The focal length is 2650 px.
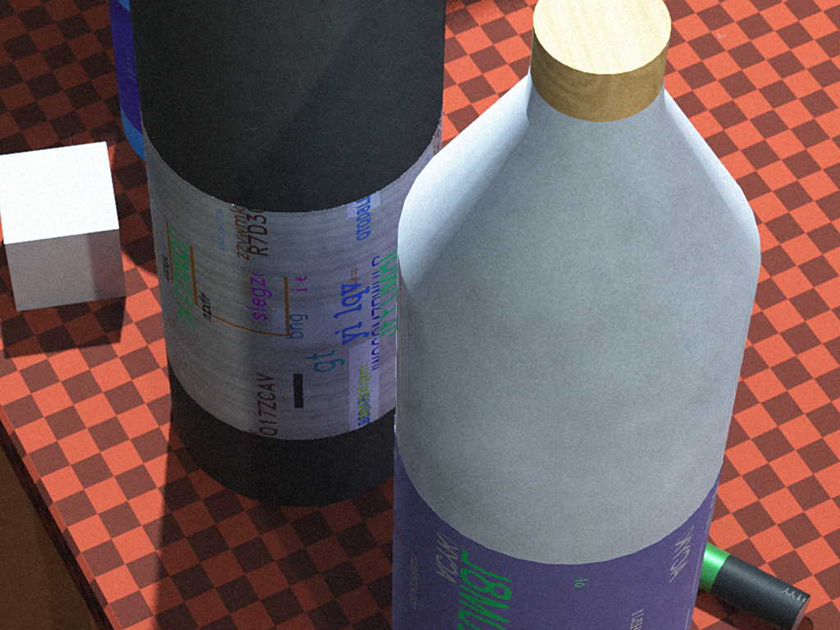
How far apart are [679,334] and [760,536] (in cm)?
26.4

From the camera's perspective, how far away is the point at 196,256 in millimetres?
778

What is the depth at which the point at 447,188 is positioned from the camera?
0.624 meters

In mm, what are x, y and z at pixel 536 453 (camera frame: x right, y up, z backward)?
(28, -33, -639)

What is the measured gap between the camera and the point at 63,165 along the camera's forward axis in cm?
90.5

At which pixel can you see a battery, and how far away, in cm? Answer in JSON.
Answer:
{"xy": [752, 589], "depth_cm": 83.9}

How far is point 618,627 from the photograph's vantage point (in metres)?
0.711

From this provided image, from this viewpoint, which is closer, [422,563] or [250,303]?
[422,563]

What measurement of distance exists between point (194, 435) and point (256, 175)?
6.17 inches

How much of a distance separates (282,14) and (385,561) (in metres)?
0.238

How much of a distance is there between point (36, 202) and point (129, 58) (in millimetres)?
61

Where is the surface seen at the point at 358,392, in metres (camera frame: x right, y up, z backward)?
(-0.019, -0.024, -0.825)

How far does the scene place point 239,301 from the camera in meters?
0.784

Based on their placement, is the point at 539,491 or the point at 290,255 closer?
the point at 539,491

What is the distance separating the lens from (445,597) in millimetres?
715

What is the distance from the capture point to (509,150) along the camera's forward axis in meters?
0.602

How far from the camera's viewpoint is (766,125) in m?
0.971

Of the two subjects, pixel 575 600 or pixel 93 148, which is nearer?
pixel 575 600
